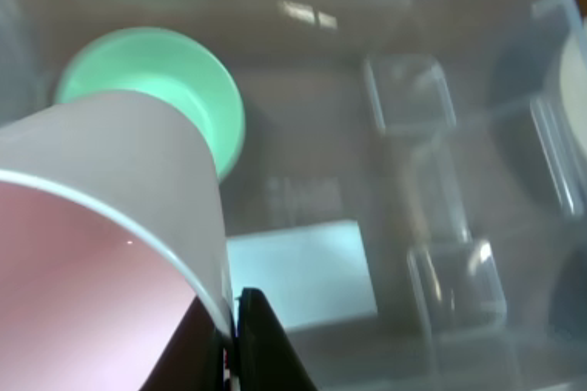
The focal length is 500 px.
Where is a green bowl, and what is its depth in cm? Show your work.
Pixel: (150, 62)
Edges: (82, 50), (244, 126)
Size in pixels = sqrt((244 - 82)^2 + (126 - 50)^2) = 179 px
Actual size: about 11.5 cm
Distance from the camera = focal length * actual size / size in pixels = 500 * 11.5 / 179 = 32.1 cm
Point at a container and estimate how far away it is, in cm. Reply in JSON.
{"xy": [385, 46], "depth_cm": 42.9}
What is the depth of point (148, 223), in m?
0.08
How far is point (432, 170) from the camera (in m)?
0.43
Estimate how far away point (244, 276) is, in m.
0.37
